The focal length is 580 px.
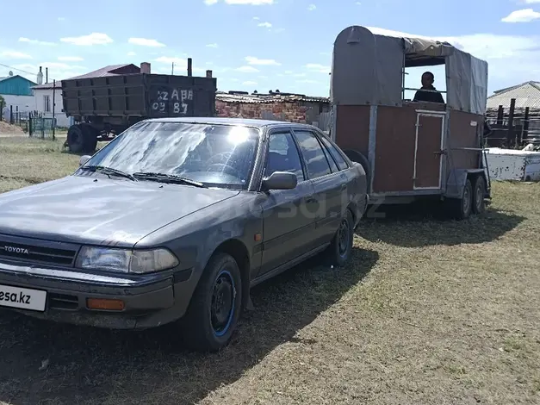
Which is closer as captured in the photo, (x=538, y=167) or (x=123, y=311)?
(x=123, y=311)

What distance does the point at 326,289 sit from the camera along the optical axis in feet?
17.6

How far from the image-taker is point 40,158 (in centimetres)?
1701

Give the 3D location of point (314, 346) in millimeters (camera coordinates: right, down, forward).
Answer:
(312, 1005, 4033)

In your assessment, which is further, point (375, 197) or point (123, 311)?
point (375, 197)

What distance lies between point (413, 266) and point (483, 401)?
3.10 metres

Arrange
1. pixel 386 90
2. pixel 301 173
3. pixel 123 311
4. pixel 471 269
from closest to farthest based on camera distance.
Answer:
pixel 123 311 < pixel 301 173 < pixel 471 269 < pixel 386 90

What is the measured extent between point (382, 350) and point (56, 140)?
25618 millimetres

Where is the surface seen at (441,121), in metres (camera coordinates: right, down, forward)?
(2.72, -1.29, 9.15)

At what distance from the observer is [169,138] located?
15.7 ft

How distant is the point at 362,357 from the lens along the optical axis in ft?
12.8

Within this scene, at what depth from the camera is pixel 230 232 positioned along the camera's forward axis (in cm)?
383

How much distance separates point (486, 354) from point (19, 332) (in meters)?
3.25

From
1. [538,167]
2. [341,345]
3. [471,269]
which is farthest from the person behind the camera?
[538,167]

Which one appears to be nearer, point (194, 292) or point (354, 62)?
point (194, 292)

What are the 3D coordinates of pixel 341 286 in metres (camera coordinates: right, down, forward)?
(0.68, 0.80, 5.50)

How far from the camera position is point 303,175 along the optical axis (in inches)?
203

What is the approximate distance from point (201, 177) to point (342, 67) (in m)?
5.03

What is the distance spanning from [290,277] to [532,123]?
27.0m

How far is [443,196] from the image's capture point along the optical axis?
9.32 m

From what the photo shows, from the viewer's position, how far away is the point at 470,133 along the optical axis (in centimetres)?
1024

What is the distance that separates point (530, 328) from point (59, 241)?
3.61m

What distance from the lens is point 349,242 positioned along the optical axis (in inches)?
251
